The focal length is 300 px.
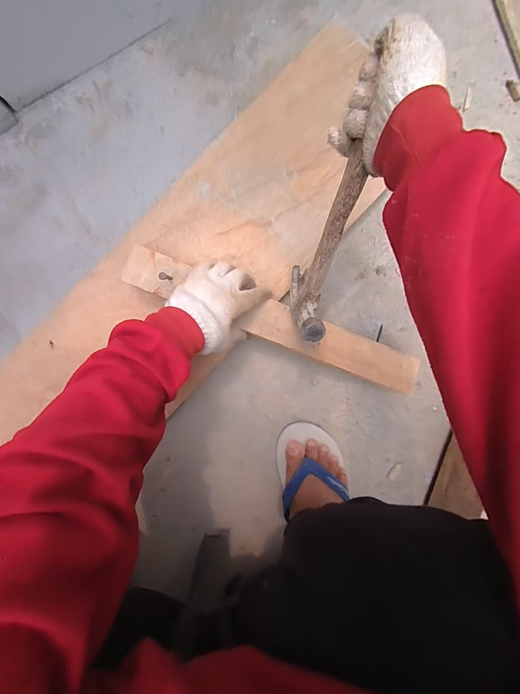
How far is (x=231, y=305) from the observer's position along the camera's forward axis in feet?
1.213

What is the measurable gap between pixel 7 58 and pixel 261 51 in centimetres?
35.7

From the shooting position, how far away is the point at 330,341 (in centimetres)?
44.3

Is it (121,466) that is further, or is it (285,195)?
(285,195)

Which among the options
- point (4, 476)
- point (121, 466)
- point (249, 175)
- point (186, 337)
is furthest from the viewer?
point (249, 175)

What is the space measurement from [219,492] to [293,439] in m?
0.158

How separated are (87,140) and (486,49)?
2.145 ft

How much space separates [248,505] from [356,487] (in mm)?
181

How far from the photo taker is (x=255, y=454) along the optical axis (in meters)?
0.499

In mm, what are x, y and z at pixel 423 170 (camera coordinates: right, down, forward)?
(116, -124, 215)

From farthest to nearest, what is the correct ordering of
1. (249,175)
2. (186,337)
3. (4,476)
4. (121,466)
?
1. (249,175)
2. (186,337)
3. (121,466)
4. (4,476)

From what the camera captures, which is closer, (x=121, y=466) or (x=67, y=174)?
(x=121, y=466)

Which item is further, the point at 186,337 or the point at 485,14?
the point at 485,14

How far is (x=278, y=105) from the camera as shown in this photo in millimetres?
458

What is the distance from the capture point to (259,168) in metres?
0.459

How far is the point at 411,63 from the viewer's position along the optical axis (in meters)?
0.227

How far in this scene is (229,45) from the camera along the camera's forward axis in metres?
0.471

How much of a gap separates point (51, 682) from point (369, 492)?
0.458m

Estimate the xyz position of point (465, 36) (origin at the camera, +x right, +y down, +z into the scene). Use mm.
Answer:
(333, -503, 495)

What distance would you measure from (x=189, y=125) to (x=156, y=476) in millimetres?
561

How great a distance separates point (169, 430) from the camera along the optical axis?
475 millimetres

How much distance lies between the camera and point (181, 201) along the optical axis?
1.472 ft

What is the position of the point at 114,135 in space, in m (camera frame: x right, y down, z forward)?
(-0.227, -0.329, 0.467)
